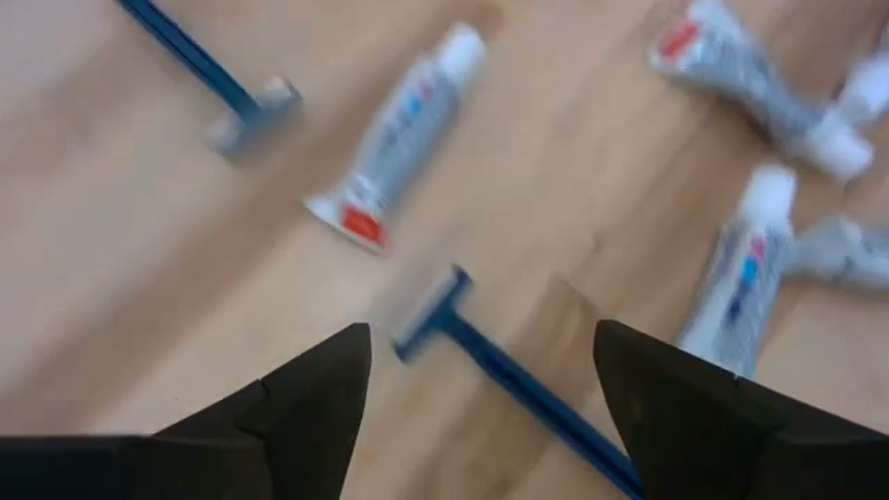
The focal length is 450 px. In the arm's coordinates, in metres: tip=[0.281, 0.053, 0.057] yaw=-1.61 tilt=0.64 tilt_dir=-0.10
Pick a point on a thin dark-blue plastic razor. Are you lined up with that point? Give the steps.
Thin dark-blue plastic razor: pixel (507, 368)
Where the gripper would land if it went straight down: (467, 354)
Error right in the picture: about 0.015 m
Error up in the picture: about -0.005 m
Picture right, in the arm's axes = (cos(yaw), sin(yaw)) = (cos(-1.61), sin(-1.61)) = (-0.039, -0.999)
Picture up, in the arm's axes = (-sin(yaw), cos(yaw)) = (0.999, -0.039)
Move = error right * picture right + error up * picture up = 0.015 * (-0.039, -0.999) + (-0.005) * (0.999, -0.039) = (-0.006, -0.015) m
Target = tip + move = (0.281, 0.053) + (-0.006, -0.015) = (0.275, 0.038) m
Distance to move = sqrt((-0.006)^2 + (-0.015)^2) = 0.016 m
Lined up (within 0.02 m)? 0.016 < 0.02, so yes
